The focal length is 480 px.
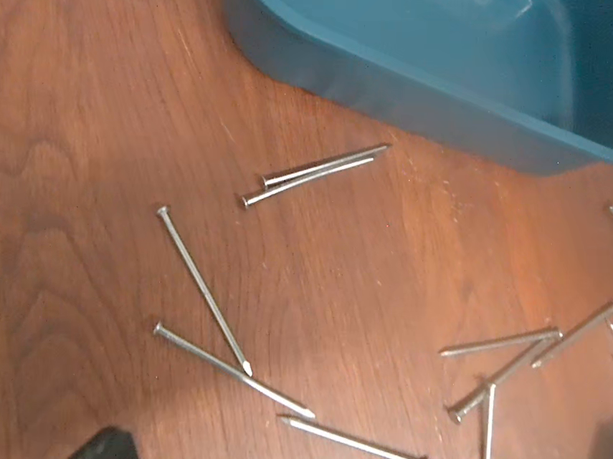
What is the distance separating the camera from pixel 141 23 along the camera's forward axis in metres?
0.23

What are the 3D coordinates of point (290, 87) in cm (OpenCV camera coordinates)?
(-0.7, -6.9, 24.2)

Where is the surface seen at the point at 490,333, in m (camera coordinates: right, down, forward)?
(0.098, 0.050, 0.252)

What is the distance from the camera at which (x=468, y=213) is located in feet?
0.85

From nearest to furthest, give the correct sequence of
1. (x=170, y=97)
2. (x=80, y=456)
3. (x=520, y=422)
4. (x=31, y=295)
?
(x=80, y=456), (x=31, y=295), (x=170, y=97), (x=520, y=422)

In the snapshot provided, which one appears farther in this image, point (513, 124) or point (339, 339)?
point (339, 339)

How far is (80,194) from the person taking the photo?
0.687 feet

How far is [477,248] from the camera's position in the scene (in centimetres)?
25.8

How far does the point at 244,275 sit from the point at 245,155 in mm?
52

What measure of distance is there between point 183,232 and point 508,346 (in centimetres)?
17.3

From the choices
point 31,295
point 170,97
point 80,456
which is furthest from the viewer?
point 170,97

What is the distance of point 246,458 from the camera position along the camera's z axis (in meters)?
0.21

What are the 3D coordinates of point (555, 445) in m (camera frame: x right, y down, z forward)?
(0.131, 0.104, 0.251)

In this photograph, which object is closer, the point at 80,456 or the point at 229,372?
the point at 80,456

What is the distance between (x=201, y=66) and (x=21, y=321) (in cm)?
12.1

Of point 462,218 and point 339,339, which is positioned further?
point 462,218

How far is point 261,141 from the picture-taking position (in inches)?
9.19

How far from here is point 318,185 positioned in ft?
0.78

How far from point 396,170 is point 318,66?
74 millimetres

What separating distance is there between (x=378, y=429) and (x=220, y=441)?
0.226 feet

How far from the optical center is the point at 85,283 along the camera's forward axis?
205 millimetres

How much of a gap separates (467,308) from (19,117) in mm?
220

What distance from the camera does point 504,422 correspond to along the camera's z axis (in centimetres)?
24.6
